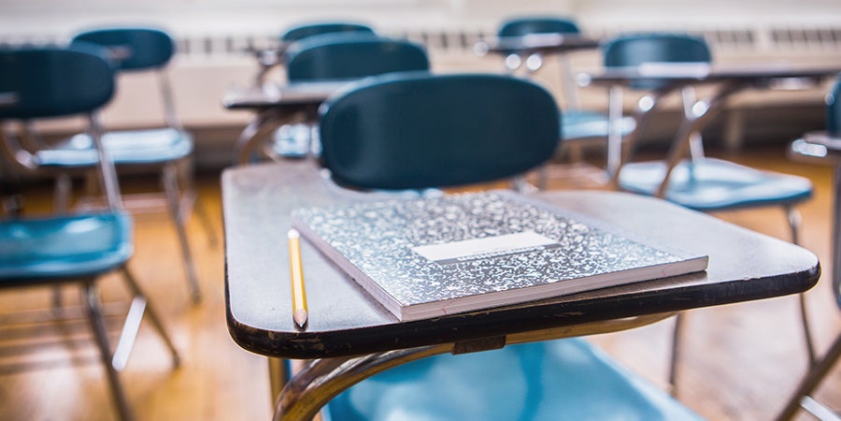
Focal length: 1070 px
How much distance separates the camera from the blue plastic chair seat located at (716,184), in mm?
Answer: 1915 millimeters
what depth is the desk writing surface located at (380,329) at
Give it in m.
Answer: 0.720 meters
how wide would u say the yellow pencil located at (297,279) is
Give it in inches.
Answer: 0.3 inches
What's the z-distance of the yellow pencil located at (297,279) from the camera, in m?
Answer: 0.767 meters
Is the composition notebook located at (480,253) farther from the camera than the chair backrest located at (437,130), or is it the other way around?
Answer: the chair backrest
